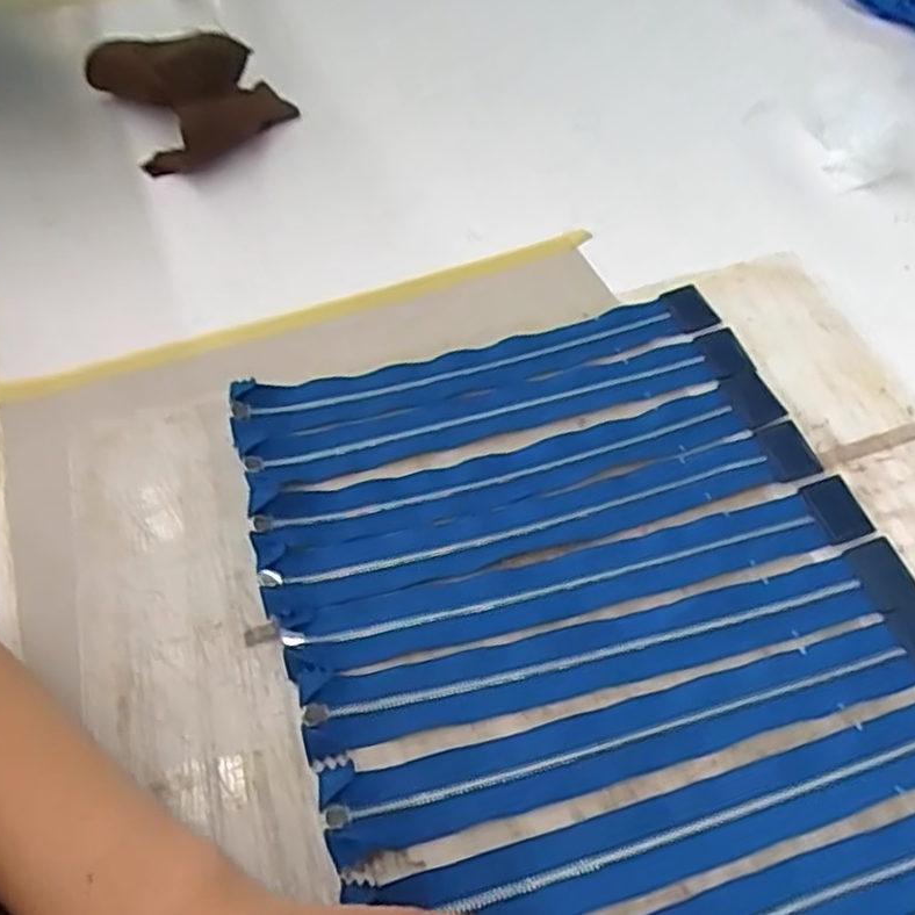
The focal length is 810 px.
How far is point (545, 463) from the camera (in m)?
0.43
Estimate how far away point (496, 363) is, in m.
0.46
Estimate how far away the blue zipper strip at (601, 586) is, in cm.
39.1
